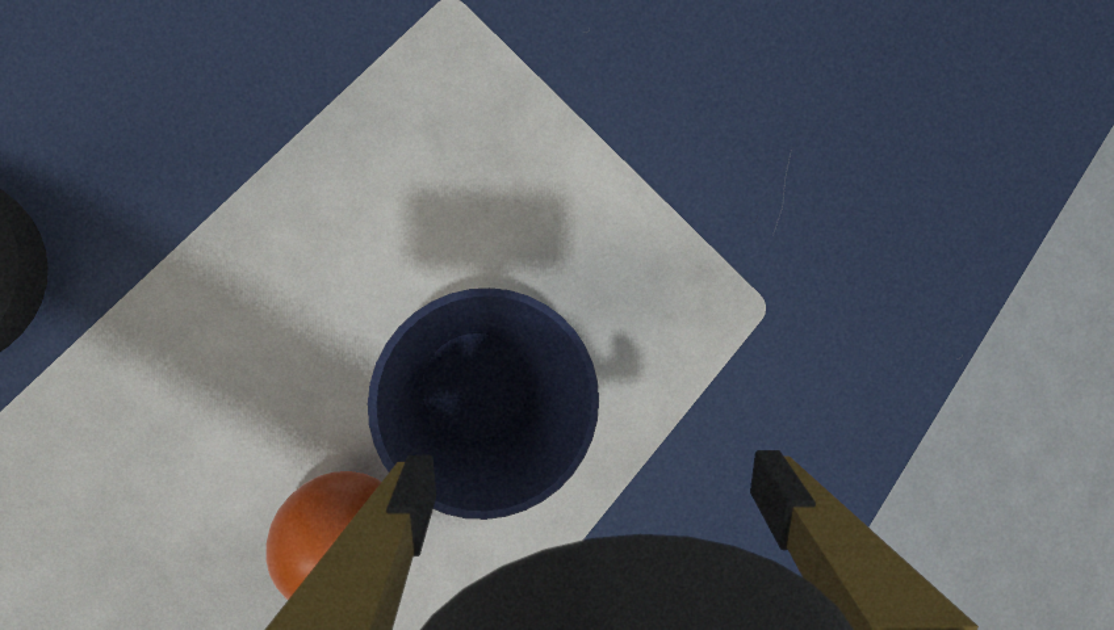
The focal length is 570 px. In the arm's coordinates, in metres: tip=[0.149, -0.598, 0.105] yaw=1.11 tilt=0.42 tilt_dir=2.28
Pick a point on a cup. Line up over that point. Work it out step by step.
Cup: pixel (486, 400)
Where the gripper would land: (509, 399)
Gap right in the picture ≈ -0.011 m
Gap up in the picture ≈ -0.001 m
Picture right, in the arm's axes = (cos(yaw), sin(yaw)) = (cos(1.11), sin(1.11)) = (0.445, 0.896)
Picture up, in the arm's axes = (-sin(yaw), cos(yaw)) = (-0.896, 0.445)
Move = gap right × picture right + gap up × picture up = -0.011 × (0.445, 0.896) + (-0.001) × (-0.896, 0.445) = (-0.004, -0.010) m
Target = tip + move = (0.149, -0.598) + (-0.004, -0.010) = (0.145, -0.608) m
Length of the move = √((-0.004)² + (-0.010)²) = 0.011 m
Lined up to begin with (within 0.02 m)? 0.011 < 0.02, so yes
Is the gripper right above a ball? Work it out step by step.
Ball: pixel (313, 524)
Where the gripper would land: (509, 399)
Gap right in the picture ≈ -0.081 m
Gap up in the picture ≈ -0.041 m
Picture right, in the arm's axes = (cos(yaw), sin(yaw)) = (cos(1.11), sin(1.11)) = (0.445, 0.896)
Picture up, in the arm's axes = (-sin(yaw), cos(yaw)) = (-0.896, 0.445)
Move = gap right × picture right + gap up × picture up = -0.081 × (0.445, 0.896) + (-0.041) × (-0.896, 0.445) = (0.001, -0.091) m
Target = tip + move = (0.149, -0.598) + (0.001, -0.091) = (0.150, -0.689) m
Length of the move = √(0.001² + (-0.091)²) = 0.091 m
Lined up (within 0.02 m)? 0.091 ≥ 0.02, so no
